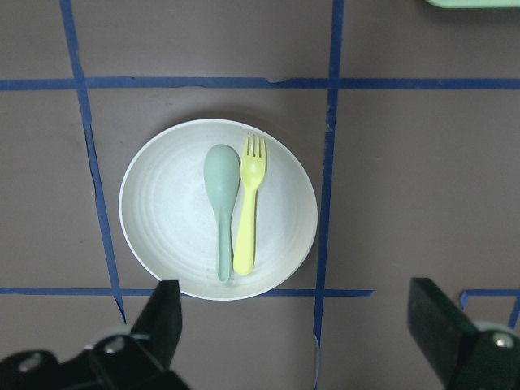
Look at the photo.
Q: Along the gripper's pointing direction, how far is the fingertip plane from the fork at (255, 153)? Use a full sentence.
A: Only counting the approach direction, the fork is forward of the fingertip plane by 22.3 cm.
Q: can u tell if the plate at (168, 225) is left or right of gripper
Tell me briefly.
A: The plate at (168, 225) lies to the gripper's left.
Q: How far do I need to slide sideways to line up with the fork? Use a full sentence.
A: Centering the tool tip on the fork calls for a sideways translation of 2.7 cm left.
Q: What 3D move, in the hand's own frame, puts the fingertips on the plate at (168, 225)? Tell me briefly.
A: You'd move 12.3 cm left, 4.7 cm down and 24.5 cm forward.
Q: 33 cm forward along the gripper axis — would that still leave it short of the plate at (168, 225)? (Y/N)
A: N
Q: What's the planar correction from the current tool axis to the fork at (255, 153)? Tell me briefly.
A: Go 2.7 cm left and 3.2 cm up.
